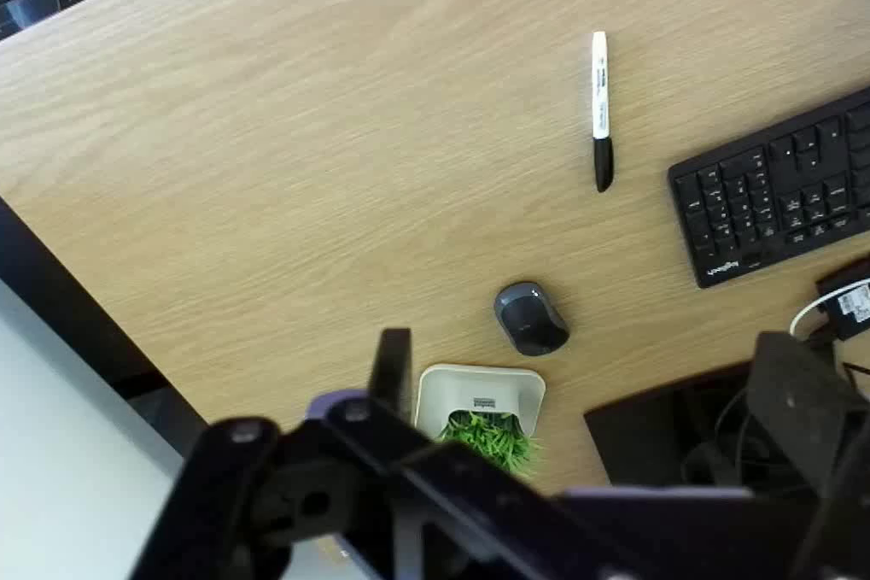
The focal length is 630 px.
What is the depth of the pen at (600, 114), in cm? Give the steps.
Real size ≈ 13.8 cm
Opposite edges: (596, 32), (605, 189)
Apparent size = √((605 - 596)² + (189 - 32)²) = 157 px
Distance from the camera = focal length · real size / apparent size = 630 · 13.8 / 157 = 55.4 cm
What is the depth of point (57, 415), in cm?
83.0
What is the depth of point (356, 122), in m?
0.540
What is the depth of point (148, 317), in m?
0.660
